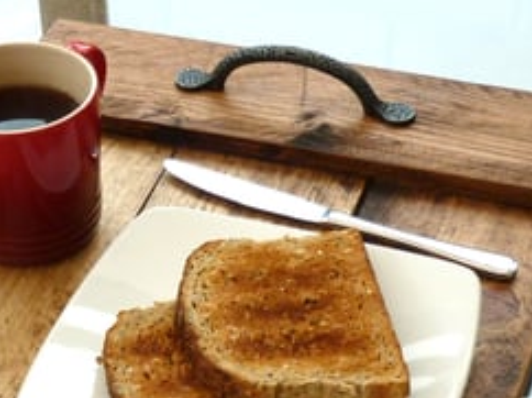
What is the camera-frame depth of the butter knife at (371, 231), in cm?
108.7
